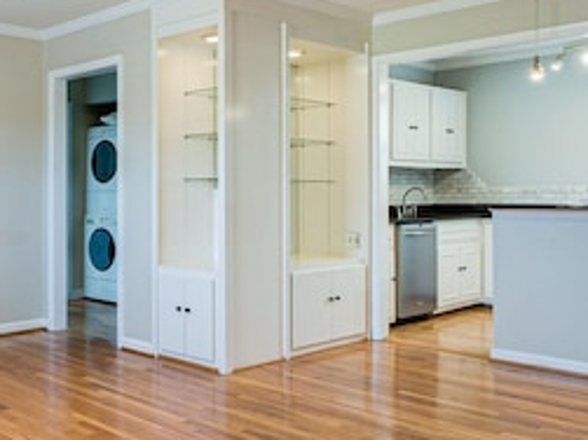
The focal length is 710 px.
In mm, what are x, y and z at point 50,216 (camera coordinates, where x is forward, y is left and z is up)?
(5675, 2029, 21)

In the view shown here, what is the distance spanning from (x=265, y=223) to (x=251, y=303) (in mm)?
540

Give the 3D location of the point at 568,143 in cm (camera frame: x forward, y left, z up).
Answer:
(753, -248, 74)

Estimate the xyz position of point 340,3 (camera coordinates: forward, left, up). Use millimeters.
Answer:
(5374, -308, 1591)

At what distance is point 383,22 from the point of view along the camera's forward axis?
5.76 metres

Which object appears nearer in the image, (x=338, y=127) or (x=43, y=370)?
(x=43, y=370)

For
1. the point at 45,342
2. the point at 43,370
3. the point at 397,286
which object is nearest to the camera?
the point at 43,370

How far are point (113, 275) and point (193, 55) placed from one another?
2.94 metres

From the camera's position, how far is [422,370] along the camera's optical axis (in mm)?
4962

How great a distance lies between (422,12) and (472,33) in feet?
1.38

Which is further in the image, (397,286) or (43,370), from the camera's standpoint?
(397,286)

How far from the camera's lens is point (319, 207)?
589cm

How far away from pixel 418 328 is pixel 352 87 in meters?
2.15

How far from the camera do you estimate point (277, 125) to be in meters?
4.98

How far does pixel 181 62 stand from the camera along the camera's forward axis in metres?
5.02

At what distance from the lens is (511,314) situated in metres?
5.27

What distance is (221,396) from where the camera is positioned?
4.09 metres

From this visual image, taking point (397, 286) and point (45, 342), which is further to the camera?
point (397, 286)

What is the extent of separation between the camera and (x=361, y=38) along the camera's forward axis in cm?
570

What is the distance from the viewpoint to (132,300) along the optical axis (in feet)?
16.8

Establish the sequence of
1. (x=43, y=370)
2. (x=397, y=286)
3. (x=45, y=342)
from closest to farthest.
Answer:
(x=43, y=370), (x=45, y=342), (x=397, y=286)

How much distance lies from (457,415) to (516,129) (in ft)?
14.7

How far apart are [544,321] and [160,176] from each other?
2675 millimetres
